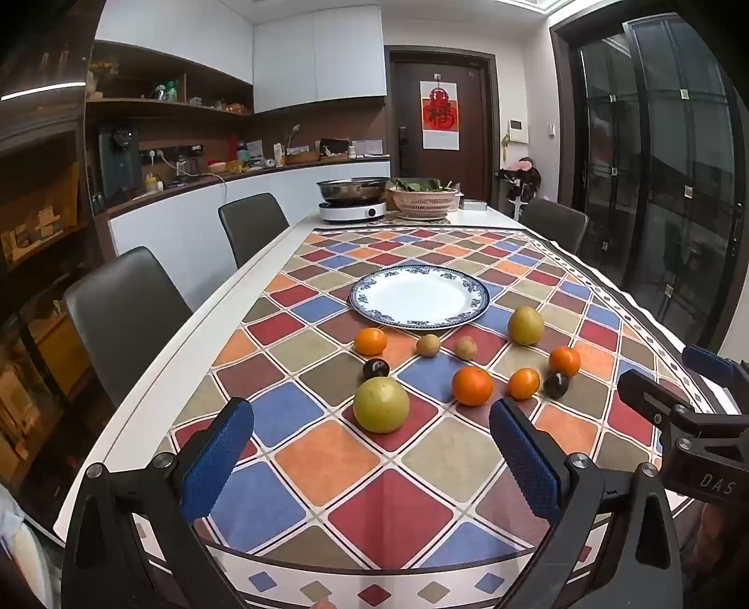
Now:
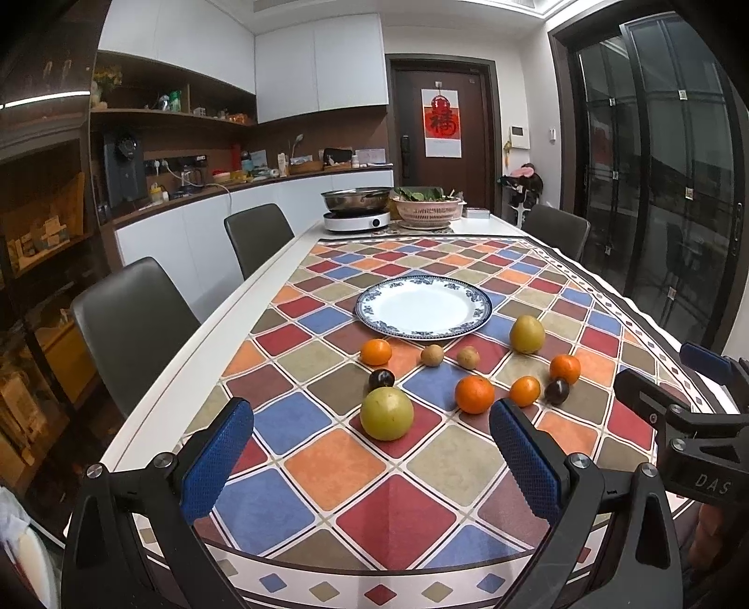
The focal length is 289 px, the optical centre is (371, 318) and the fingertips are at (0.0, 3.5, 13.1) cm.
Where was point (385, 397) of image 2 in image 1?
[380, 387]
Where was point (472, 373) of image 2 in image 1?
[469, 364]
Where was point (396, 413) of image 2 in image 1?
[391, 405]
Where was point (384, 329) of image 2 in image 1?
[379, 318]
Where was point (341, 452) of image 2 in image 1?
[333, 444]
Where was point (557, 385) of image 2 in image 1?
[557, 378]
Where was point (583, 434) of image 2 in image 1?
[583, 429]
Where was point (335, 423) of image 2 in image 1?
[327, 414]
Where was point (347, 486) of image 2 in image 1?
[339, 480]
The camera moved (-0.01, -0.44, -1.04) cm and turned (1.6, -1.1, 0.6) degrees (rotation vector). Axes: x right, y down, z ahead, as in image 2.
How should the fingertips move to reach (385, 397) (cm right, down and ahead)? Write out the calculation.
In image 1: (380, 387)
Lens distortion: small
Corrected for the turn = (380, 387) rotated by (-1.6, 1.1, -0.6) degrees = (386, 396)
Disparity in x = 386 - 385 = 1 px, too small to triangulate
Depth ≈ 24.4 cm
Right of the camera ≈ 1.3 cm
Down from the camera ≈ 6.8 cm
From the fingertips = (right, down, depth) - fingertips = (1.3, 6.8, 24.4) - (0.0, 3.5, 13.1) = (1.3, 3.3, 11.3) cm
Is that point where the fingertips would close? no
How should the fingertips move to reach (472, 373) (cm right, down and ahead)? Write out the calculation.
In image 1: (469, 364)
Lens distortion: small
Corrected for the turn = (469, 364) rotated by (-1.6, 1.1, -0.6) degrees = (476, 372)
Disparity in x = 476 - 472 = 4 px, too small to triangulate
Depth ≈ 32.3 cm
Right of the camera ≈ 11.9 cm
Down from the camera ≈ 6.4 cm
From the fingertips = (right, down, depth) - fingertips = (11.9, 6.4, 32.3) - (0.0, 3.5, 13.1) = (11.9, 2.9, 19.2) cm
Is that point where the fingertips would close? no
